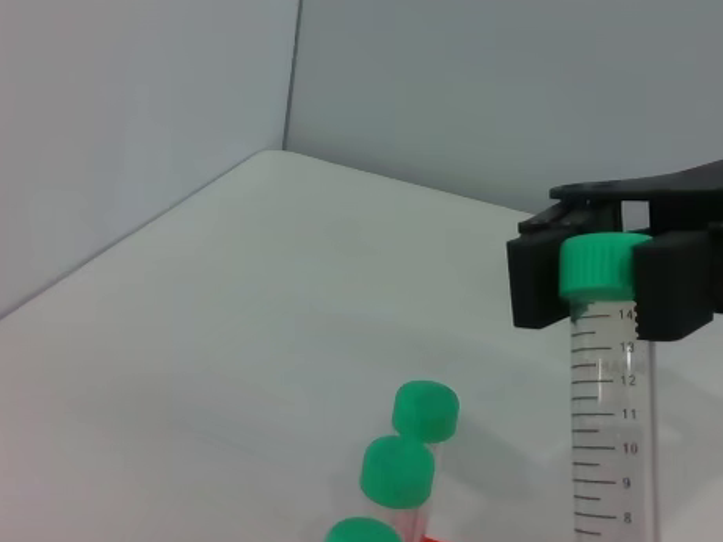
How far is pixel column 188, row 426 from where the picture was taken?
~18.4 inches.
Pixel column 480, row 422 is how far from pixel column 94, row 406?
~7.8 inches.
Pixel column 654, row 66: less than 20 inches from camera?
Nope.
